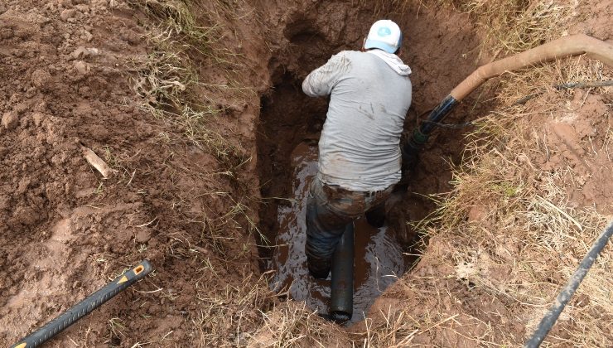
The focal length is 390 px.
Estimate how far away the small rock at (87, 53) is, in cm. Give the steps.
Edge pixels: (70, 54), (99, 49)
Real size ≈ 15.7 cm
Apparent size = √((99 − 70)² + (54 − 49)²) = 29 px
Depth = focal length × real size ÷ apparent size = 390 × 15.7 ÷ 29 = 211.1 cm
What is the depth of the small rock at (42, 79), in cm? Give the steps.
Edge pixels: (30, 77), (51, 77)
Real size ≈ 9.8 cm
Apparent size = 51 − 30 = 21 px
Depth = focal length × real size ÷ apparent size = 390 × 9.8 ÷ 21 = 182.0 cm
